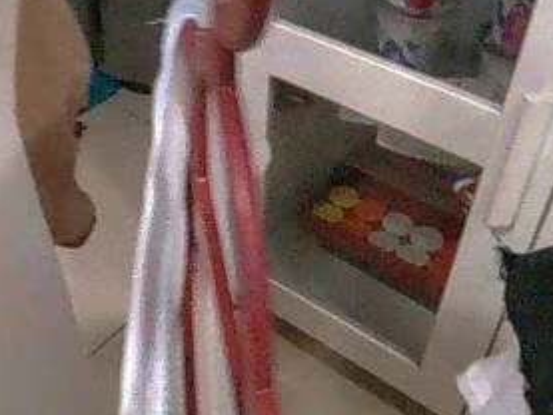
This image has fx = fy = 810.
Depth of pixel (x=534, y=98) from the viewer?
0.662 m

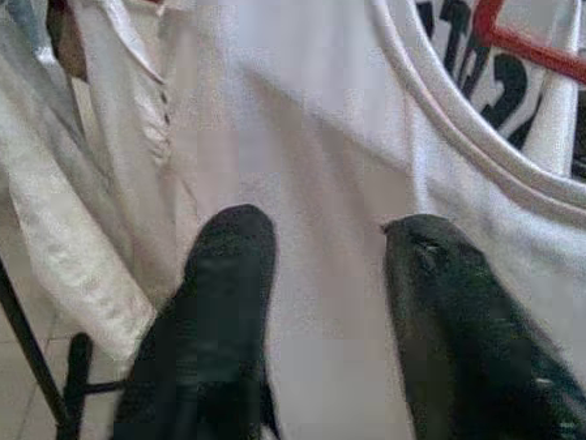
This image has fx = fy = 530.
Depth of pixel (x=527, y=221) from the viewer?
0.189 m

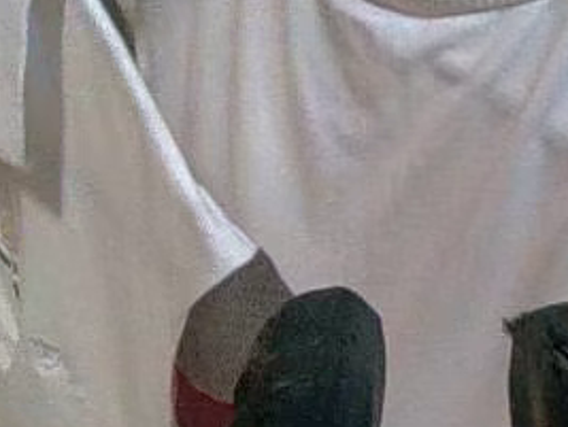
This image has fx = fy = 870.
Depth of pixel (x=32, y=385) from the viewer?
0.386 m

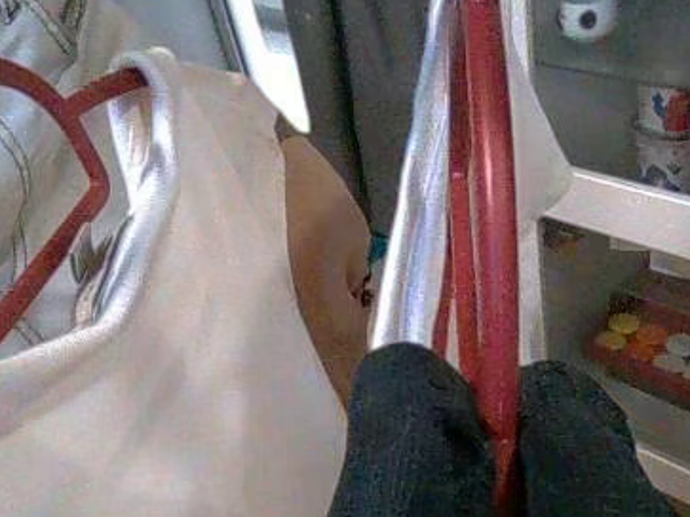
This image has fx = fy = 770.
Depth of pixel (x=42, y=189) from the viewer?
0.363 m

